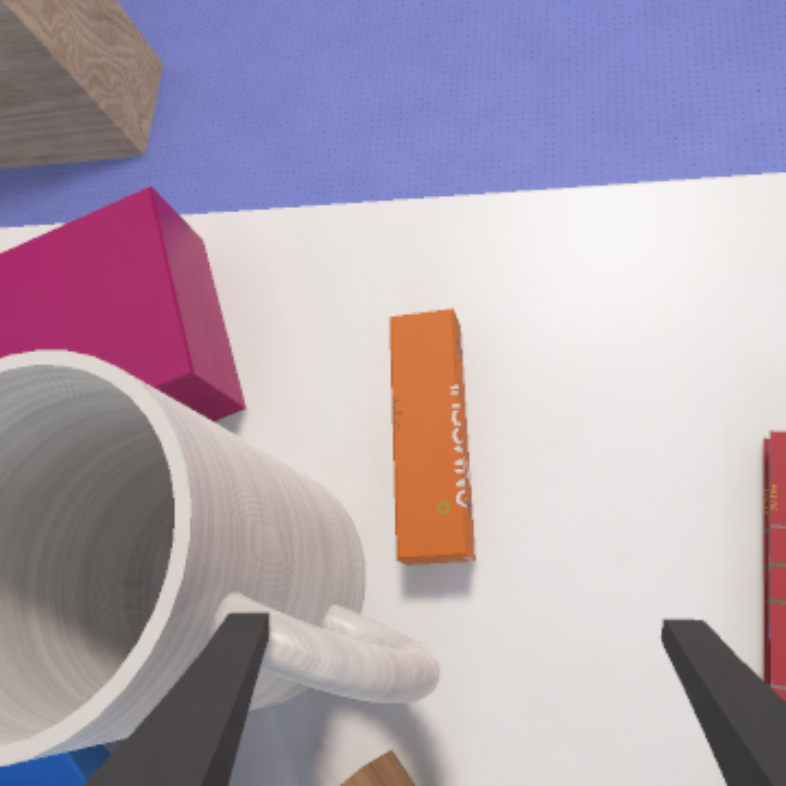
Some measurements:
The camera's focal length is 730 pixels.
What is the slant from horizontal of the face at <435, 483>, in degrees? 0 deg
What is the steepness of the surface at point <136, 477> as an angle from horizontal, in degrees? 90 deg
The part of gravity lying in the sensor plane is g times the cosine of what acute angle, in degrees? 67 deg
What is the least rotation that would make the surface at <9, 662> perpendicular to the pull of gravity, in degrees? 90 deg
